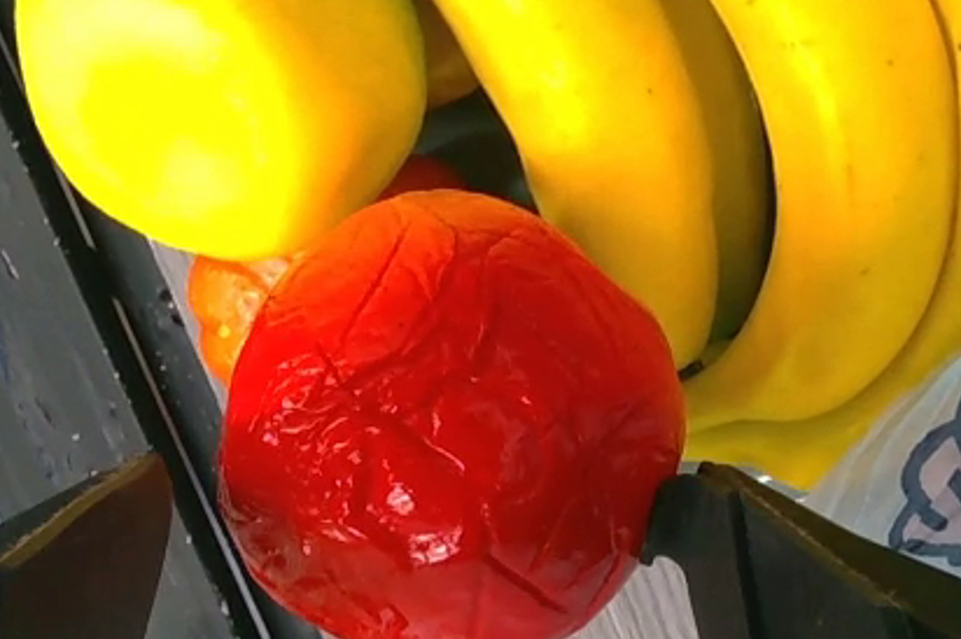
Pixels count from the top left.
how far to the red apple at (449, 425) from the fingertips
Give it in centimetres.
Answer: 2.6
